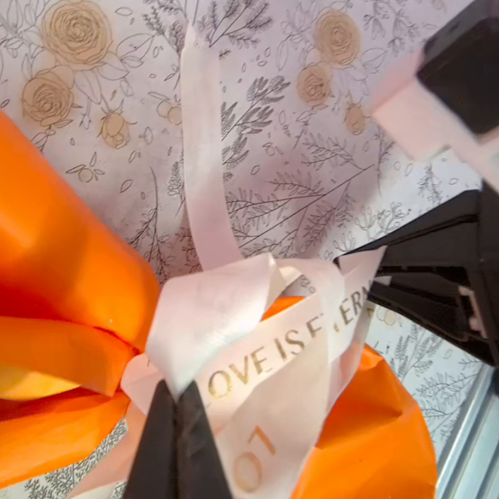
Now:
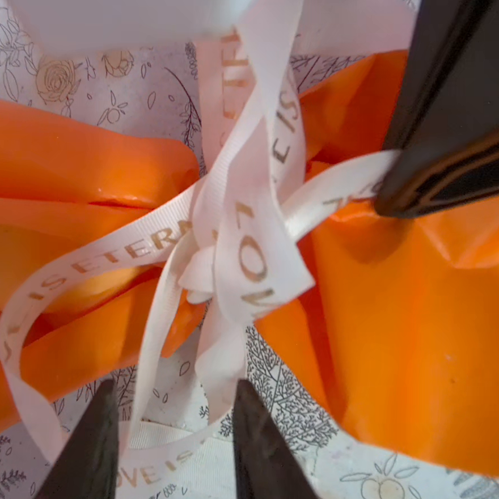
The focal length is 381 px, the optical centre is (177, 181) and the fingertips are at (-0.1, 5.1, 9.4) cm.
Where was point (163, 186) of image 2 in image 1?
[142, 323]
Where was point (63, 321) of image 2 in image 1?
out of view
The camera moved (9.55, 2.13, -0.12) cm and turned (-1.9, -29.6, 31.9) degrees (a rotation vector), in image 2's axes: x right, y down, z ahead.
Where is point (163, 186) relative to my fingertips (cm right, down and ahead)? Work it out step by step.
Same point in image 1: (142, 323)
Lens distortion: small
Corrected for the turn = (142, 323) rotated by (1.9, 29.6, -31.9) degrees = (431, 266)
Disparity in x = 431 - 163 = 268 px
Pixels from centre = 431 - 177 = 254 px
Depth = (focal length * move right - pixels from centre * move ahead) / disparity = (381 * 9.55 - 254 * (-0.12)) / 268 = (3638.55 - (-30.48)) / 268 = 3669.03 / 268 = 13.7 cm
Right of the camera = (x - centre x) * depth / focal length = (163 - 177) * 13.7 / 381 = -0.5 cm
Down from the camera = (y - centre y) * depth / focal length = (186 - 181) * 13.7 / 381 = 0.2 cm
From the fingertips = (right, down, depth) - fingertips = (-0.5, 0.2, 13.7) - (-0.1, 5.1, 9.4) = (-0.4, -4.9, 4.3) cm
Would closing now pinch that exact spot? no
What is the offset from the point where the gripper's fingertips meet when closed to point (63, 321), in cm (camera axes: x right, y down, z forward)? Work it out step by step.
Same point in image 1: out of view, so can't triangulate
Depth: about 13.3 cm
Right of the camera: about -3.9 cm
Down from the camera: about 4.6 cm
From the fingertips = (right, down, depth) - fingertips = (-3.9, 4.6, 13.3) - (-0.1, 5.1, 9.4) = (-3.8, -0.5, 3.9) cm
Would closing now pinch that exact spot? no
